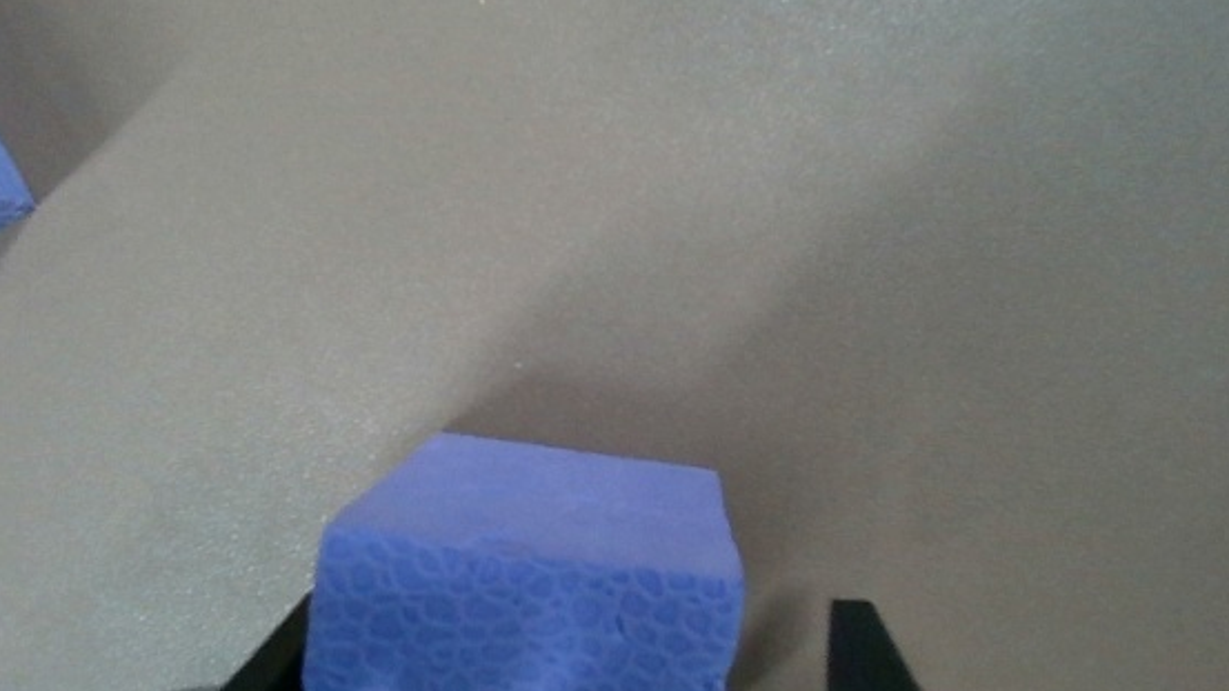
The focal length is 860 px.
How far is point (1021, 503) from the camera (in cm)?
17.4
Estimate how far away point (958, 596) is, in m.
0.176
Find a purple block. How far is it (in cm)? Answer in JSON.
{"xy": [527, 605], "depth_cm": 11.6}
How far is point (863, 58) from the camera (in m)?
0.168
